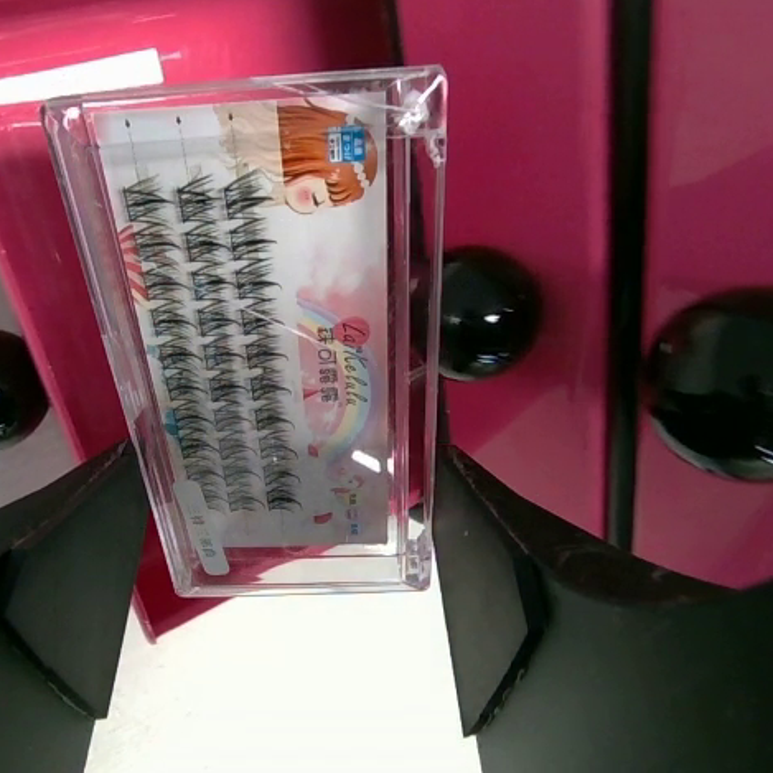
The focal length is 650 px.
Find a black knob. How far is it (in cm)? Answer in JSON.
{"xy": [750, 365], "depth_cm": 9.3}
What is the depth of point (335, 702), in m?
0.303
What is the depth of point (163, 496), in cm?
13.4
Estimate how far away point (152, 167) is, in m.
0.100
